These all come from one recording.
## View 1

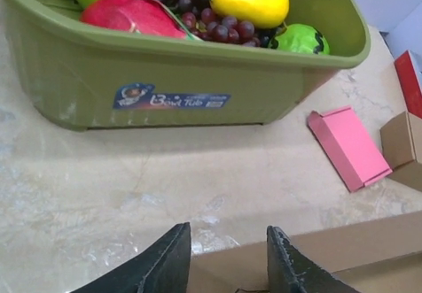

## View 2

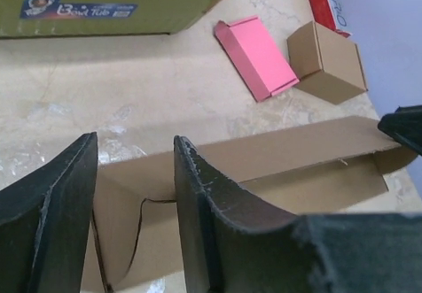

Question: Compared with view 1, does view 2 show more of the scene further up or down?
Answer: down

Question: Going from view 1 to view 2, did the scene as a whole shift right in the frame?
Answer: no

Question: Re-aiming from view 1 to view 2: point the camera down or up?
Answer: down

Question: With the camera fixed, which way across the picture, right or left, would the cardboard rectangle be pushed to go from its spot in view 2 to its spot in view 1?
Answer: right

